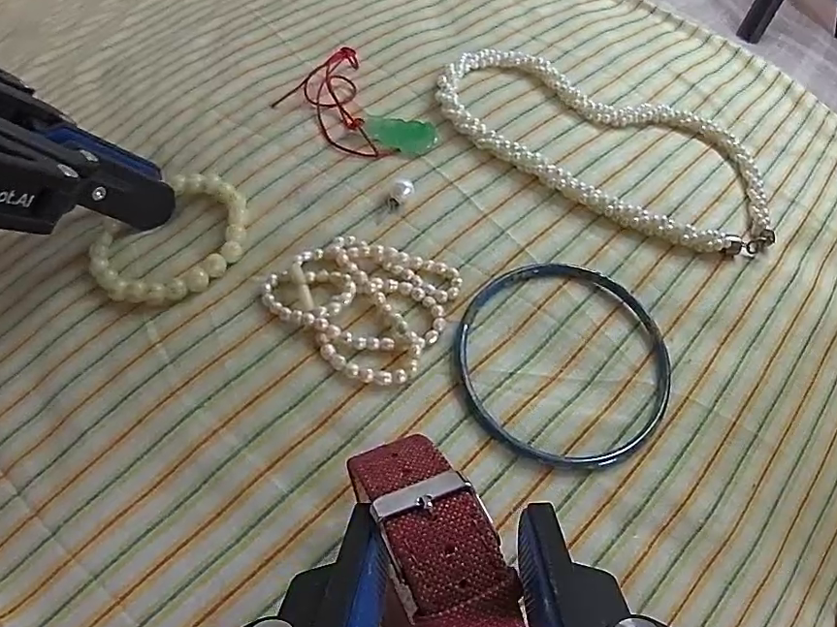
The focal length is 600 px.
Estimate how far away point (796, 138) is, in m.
0.260
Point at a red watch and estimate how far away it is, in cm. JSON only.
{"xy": [457, 591], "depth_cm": 9.7}
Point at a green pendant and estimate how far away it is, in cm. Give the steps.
Position in the image: (403, 136)
Endpoints: (367, 132), (437, 141)
Size in pixels = √((437 - 367)² + (141 - 132)²) = 71 px
Actual size ≈ 2.7 cm
Depth = focal length × actual size / size in pixels = 600 × 2.7 / 71 = 22.8 cm
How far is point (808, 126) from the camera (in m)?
0.266
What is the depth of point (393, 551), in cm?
9.9
